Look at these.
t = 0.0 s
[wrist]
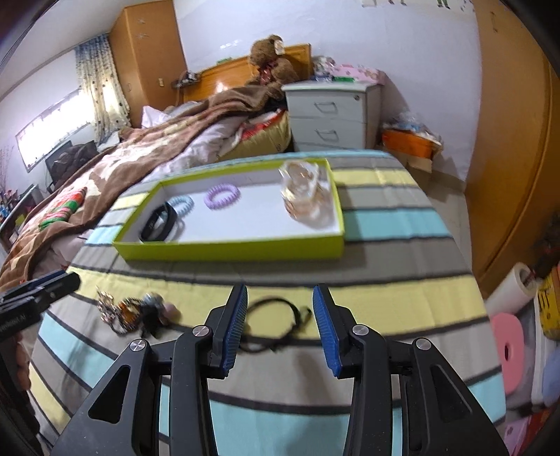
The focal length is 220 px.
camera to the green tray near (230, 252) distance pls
20 cm
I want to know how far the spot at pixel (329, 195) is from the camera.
27 cm
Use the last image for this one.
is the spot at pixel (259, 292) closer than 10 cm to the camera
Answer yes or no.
No
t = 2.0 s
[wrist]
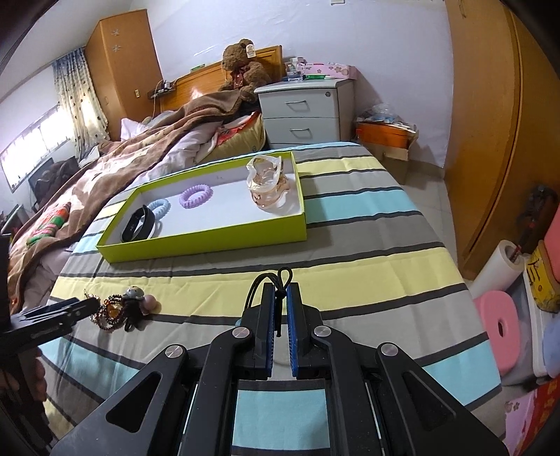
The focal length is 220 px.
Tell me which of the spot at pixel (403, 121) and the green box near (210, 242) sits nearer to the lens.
The green box near (210, 242)
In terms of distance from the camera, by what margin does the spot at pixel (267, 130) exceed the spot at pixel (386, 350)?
94 cm
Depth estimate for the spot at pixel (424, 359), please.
11 cm
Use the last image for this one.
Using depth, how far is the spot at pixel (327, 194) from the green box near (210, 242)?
15 cm
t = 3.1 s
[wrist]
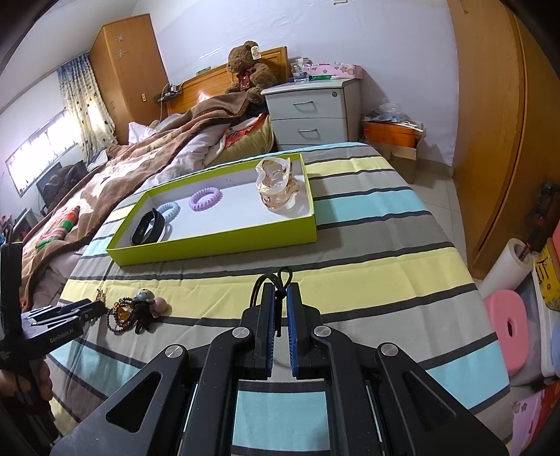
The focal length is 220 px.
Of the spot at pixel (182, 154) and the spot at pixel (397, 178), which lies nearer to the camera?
The spot at pixel (397, 178)
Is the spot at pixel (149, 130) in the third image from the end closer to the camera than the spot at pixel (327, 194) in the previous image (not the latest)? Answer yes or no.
No
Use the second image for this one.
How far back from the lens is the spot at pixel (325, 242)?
20 cm
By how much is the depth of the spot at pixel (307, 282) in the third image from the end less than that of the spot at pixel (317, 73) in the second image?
74 cm
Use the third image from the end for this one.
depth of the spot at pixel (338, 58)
95 cm
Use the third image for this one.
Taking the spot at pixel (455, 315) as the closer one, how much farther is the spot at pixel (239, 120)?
88 cm
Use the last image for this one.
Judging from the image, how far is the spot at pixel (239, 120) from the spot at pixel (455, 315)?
116 cm
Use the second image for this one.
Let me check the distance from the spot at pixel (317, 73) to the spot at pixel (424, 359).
128 cm
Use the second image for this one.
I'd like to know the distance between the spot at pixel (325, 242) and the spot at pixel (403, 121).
127 cm
